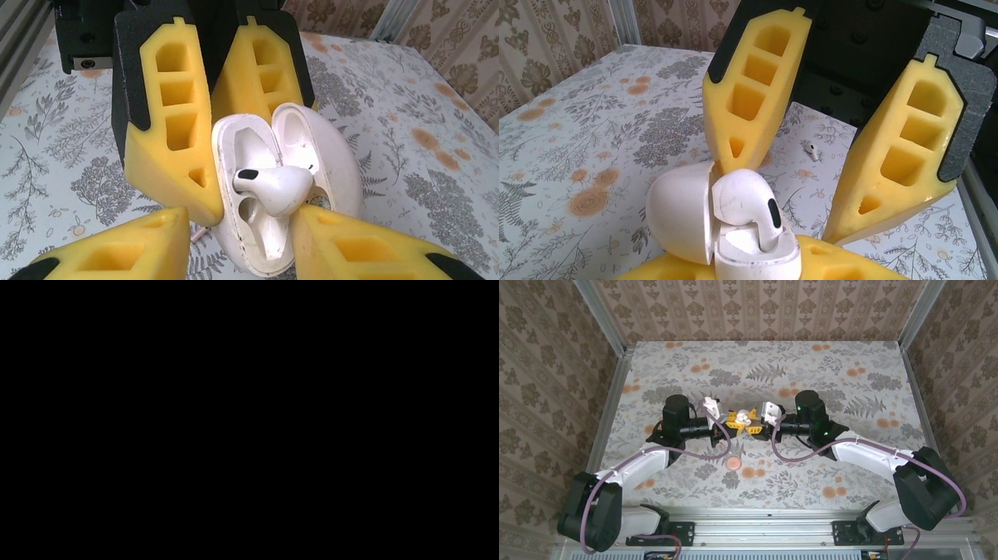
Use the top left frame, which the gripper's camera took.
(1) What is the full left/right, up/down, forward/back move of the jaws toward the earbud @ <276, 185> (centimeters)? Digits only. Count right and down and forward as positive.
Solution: (0.9, -1.5, -0.2)
